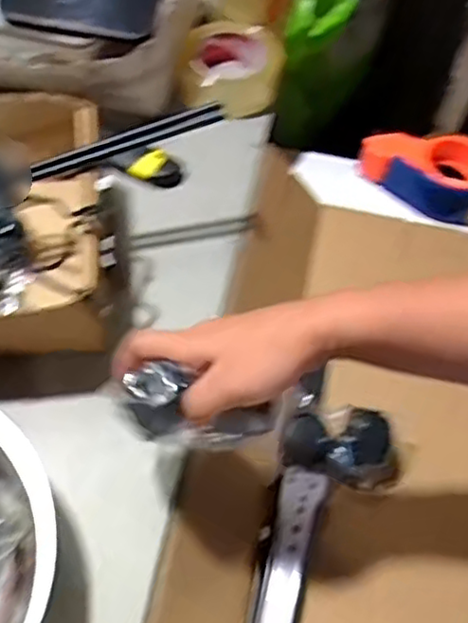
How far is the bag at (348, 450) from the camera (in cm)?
60.3
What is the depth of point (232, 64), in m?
0.736
